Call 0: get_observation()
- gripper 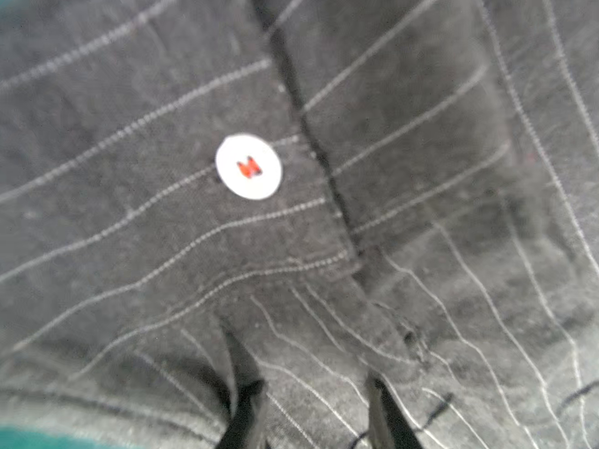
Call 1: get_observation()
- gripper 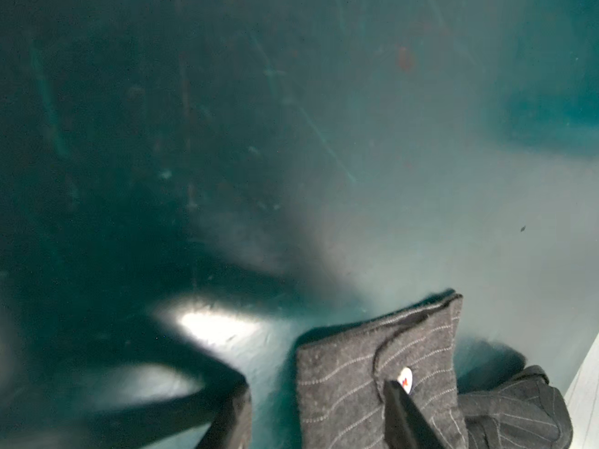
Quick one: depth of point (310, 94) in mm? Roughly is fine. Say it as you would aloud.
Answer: sixty-nine millimetres
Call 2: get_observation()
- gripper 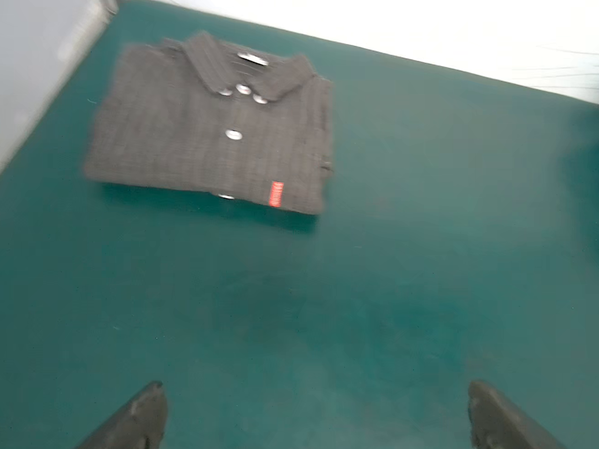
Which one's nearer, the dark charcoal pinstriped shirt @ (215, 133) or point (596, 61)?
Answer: the dark charcoal pinstriped shirt @ (215, 133)
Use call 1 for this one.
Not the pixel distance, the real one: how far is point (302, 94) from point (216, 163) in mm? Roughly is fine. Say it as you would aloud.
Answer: twenty-three millimetres
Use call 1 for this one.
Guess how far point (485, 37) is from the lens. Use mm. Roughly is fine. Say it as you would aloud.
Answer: ninety-one millimetres
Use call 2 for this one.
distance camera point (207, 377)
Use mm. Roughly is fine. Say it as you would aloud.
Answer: two hundred sixty-one millimetres
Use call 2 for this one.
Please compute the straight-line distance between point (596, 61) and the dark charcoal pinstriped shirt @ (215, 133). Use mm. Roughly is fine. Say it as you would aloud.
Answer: six hundred thirty-four millimetres
